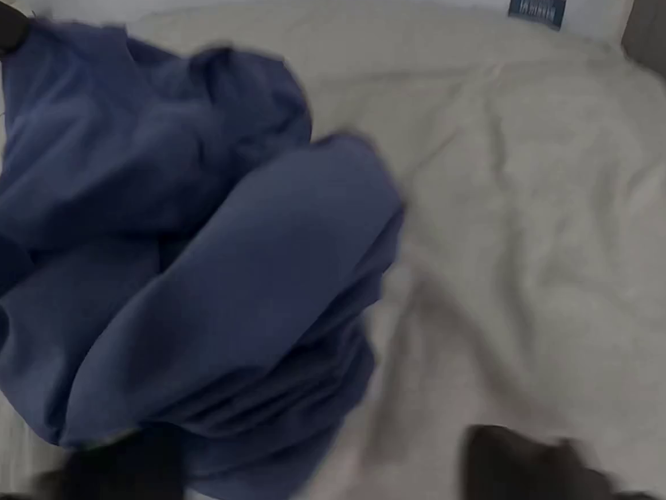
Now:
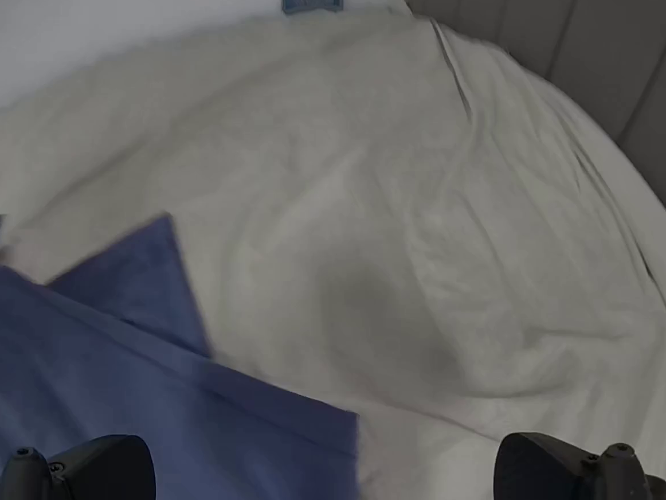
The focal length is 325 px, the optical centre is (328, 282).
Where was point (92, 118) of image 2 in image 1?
[371, 28]
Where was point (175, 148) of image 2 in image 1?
[513, 88]
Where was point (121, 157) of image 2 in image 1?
[448, 69]
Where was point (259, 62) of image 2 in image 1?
[541, 50]
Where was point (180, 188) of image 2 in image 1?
[539, 124]
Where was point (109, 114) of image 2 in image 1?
[395, 31]
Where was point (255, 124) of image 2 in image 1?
[578, 103]
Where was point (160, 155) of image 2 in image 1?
[498, 86]
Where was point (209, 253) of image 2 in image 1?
[592, 193]
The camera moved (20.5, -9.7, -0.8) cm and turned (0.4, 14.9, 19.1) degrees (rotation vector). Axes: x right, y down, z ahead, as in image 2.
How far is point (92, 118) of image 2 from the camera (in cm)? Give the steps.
In image 1: (371, 28)
Lens distortion: too large to triangulate
Estimated depth ≈ 36.9 cm
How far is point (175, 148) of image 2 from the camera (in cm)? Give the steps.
In image 1: (513, 88)
Lens distortion: too large to triangulate
Estimated depth ≈ 30.2 cm
